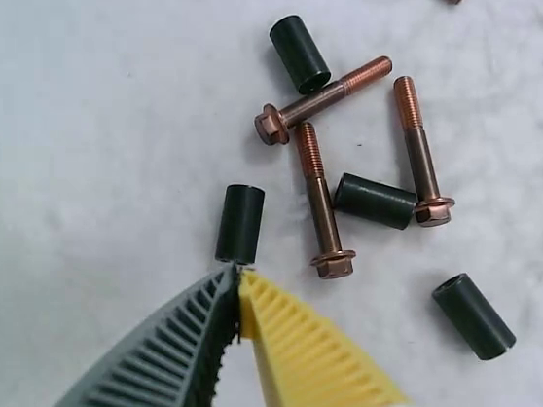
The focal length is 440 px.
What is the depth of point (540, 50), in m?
0.224
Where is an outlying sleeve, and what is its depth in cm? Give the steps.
Pixel: (474, 315)
Endpoints: (457, 331), (490, 305)
Span in the image = √((490 − 457)² + (331 − 305)²) = 42 px
True span ≈ 1.8 cm
Depth = focal length × true span / span in the image = 440 × 1.8 / 42 = 18.9 cm
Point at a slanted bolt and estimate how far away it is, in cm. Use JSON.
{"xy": [321, 92], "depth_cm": 21.1}
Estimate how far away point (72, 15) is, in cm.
23.1
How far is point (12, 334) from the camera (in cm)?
19.7
